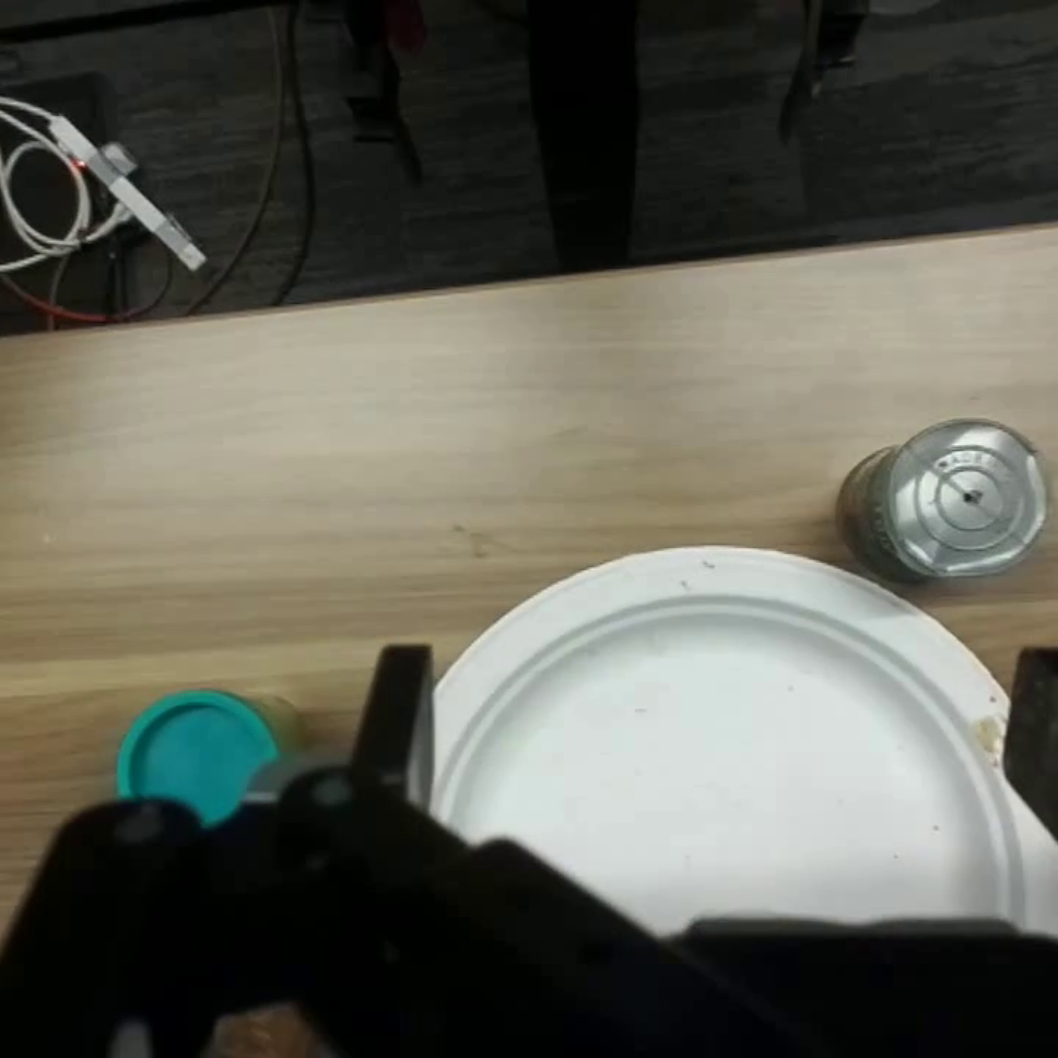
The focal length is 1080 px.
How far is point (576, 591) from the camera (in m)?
0.35
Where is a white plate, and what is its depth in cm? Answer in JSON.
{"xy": [739, 766], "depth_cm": 36.0}
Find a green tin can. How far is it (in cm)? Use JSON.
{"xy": [952, 498], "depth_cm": 29.8}
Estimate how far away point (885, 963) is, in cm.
9.2
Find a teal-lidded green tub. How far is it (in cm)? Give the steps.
Location: (200, 754)
Opposite edges: (122, 739), (271, 768)
Size in the image = √((271 - 122)² + (768 - 739)²) = 152 px
Real size ≈ 4.6 cm
Depth = focal length · real size / size in the image = 1080 · 4.6 / 152 = 32.7 cm
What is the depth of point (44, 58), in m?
1.54
